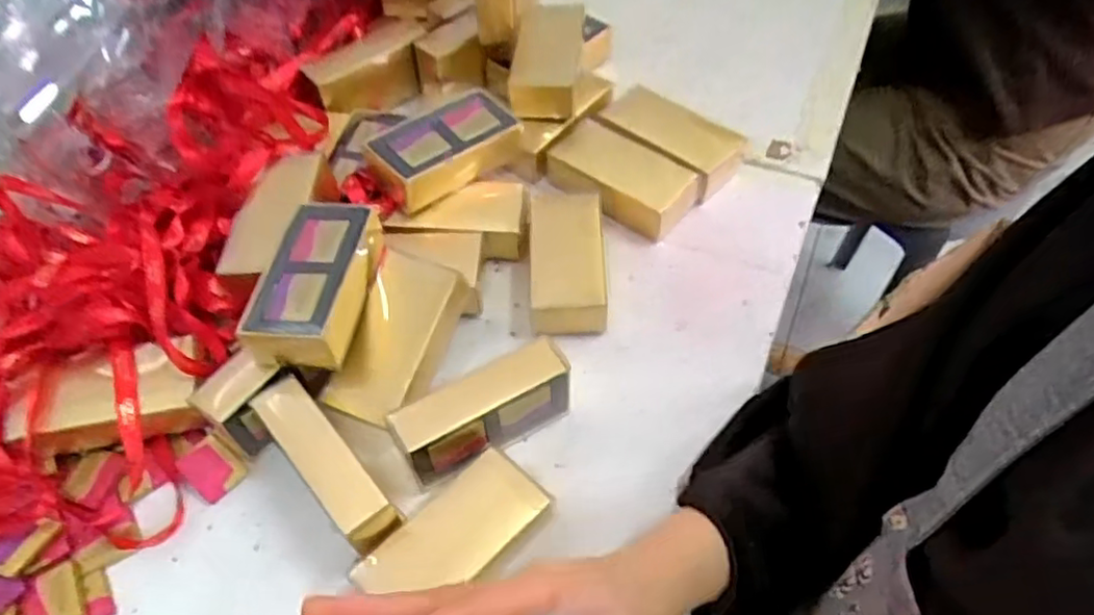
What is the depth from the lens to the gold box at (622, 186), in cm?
54.4
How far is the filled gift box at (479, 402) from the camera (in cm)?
43.1
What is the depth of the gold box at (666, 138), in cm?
56.8
